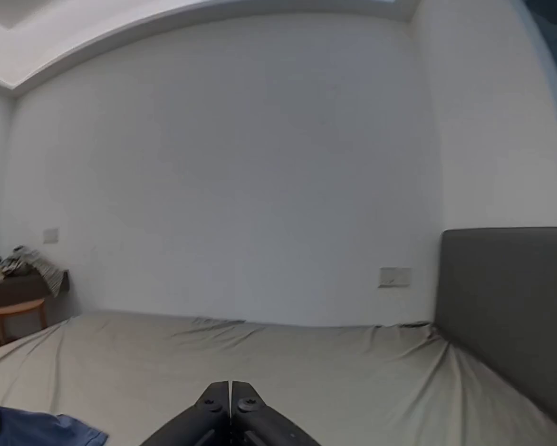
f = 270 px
- point x=143, y=115 depth from viewpoint: 1.45m.
- point x=92, y=70 depth: 1.50m.
- point x=427, y=344 depth (from camera): 1.02m.
- lens-to-point x=111, y=244 distance: 1.41m.
- point x=64, y=81 distance from point x=111, y=244: 1.47m.
- point x=402, y=363 distance from point x=427, y=344: 0.27m.
- viewer distance to point x=233, y=82: 1.42m.
- distance from point x=92, y=70 to point x=233, y=82: 1.15m.
